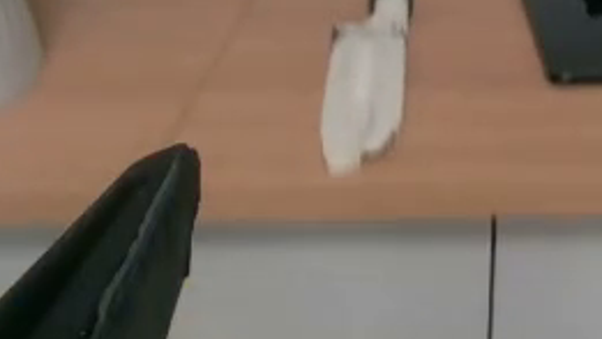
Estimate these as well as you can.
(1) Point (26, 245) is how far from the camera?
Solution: ~0.388 meters
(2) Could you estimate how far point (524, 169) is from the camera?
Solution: ~0.342 meters
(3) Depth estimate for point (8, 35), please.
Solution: ~0.442 meters
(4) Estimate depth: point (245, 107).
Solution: ~0.407 meters
